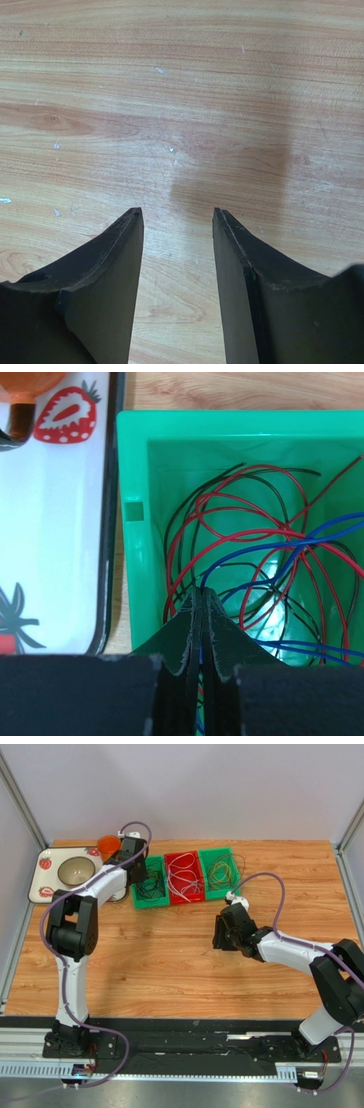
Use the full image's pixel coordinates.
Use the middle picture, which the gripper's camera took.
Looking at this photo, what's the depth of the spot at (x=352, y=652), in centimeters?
16.3 cm
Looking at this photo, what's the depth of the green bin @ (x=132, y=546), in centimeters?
12.0 cm
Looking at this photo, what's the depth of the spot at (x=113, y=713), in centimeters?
3.0 cm
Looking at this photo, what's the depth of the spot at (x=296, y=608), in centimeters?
19.9 cm
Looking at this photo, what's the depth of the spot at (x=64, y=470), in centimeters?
19.2 cm
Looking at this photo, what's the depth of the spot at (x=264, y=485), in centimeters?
19.1 cm
